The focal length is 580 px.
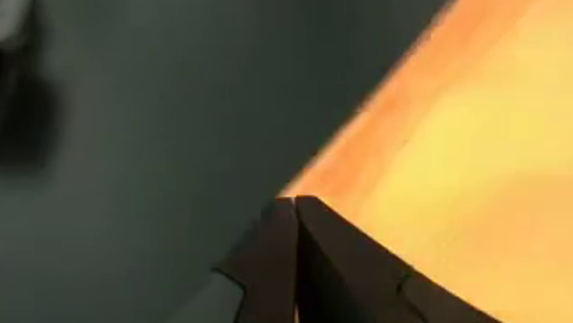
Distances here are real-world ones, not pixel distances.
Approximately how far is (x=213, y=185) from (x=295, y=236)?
0.11 metres

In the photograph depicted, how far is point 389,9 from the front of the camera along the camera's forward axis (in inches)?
7.68

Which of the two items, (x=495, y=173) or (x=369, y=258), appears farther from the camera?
(x=495, y=173)

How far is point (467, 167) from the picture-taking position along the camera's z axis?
0.16m

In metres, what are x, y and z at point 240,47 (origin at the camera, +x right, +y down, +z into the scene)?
(-0.018, -0.043, 0.211)

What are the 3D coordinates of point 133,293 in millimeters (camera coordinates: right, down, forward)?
(-51, 44, 190)

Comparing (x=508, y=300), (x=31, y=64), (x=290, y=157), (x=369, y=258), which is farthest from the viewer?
(x=31, y=64)

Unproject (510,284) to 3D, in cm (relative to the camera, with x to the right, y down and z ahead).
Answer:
(5.5, 3.0, 15.0)

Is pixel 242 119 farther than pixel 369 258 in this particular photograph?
Yes

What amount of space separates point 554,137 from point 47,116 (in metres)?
0.19

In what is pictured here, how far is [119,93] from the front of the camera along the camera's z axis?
0.734ft

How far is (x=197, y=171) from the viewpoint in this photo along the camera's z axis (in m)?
0.20

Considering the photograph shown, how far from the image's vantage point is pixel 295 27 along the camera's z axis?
20.6 cm

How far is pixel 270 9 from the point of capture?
0.21 m

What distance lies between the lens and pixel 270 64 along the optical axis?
20.4 cm

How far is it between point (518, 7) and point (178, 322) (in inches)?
6.03

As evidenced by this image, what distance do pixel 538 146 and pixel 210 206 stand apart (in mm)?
100

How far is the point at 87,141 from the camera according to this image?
220 mm

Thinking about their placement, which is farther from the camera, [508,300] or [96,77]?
[96,77]

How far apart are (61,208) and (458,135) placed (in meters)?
0.14

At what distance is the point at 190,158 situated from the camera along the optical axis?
20.1cm

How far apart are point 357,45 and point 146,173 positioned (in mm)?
87

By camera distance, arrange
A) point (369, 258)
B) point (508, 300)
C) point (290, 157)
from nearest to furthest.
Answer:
point (369, 258) < point (508, 300) < point (290, 157)
